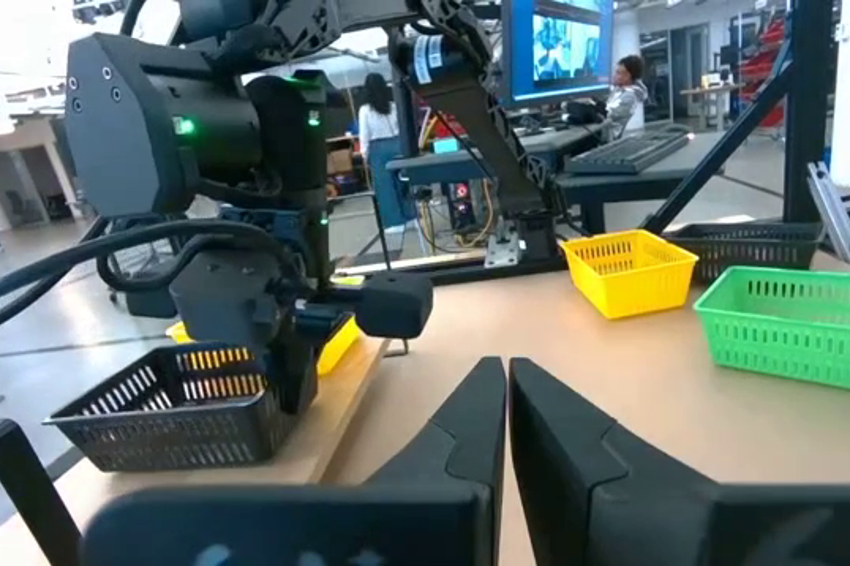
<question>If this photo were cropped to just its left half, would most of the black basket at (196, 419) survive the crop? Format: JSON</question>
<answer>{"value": "yes"}</answer>
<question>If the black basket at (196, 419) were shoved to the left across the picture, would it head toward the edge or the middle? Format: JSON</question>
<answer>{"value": "the edge"}</answer>
